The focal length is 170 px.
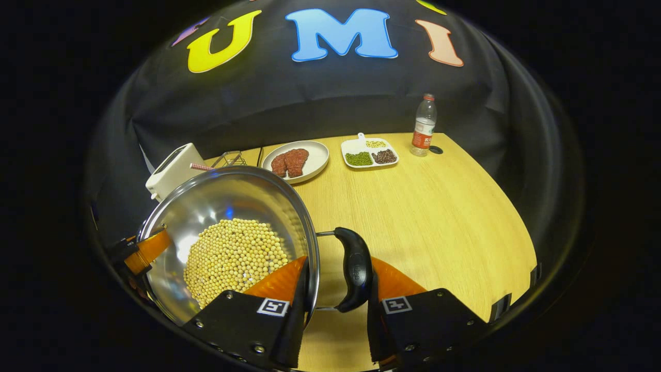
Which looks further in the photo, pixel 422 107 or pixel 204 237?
pixel 422 107

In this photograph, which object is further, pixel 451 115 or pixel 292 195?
pixel 451 115

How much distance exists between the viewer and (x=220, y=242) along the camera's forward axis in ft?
0.582

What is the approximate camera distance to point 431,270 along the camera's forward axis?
217 mm

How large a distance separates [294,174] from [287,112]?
27.0cm

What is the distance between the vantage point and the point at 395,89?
1.423 ft

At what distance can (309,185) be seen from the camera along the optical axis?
413 millimetres

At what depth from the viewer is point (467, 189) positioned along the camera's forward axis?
33.0 cm

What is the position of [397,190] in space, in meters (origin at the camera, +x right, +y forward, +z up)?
(0.154, 0.364, -0.002)

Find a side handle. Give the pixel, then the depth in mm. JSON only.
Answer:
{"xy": [354, 268], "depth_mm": 98}

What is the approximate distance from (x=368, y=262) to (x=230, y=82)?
659 millimetres

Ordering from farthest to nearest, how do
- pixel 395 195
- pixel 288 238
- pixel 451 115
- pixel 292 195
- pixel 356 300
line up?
pixel 451 115 > pixel 395 195 > pixel 288 238 > pixel 292 195 > pixel 356 300

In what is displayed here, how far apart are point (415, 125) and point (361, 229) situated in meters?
0.365

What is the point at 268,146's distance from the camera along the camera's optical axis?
1.918 ft

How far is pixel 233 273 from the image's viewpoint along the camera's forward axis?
0.489ft

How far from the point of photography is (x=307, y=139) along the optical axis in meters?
0.585

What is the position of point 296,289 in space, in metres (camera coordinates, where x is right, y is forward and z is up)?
(-0.021, 0.082, -0.068)

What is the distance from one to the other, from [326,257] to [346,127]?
480 millimetres
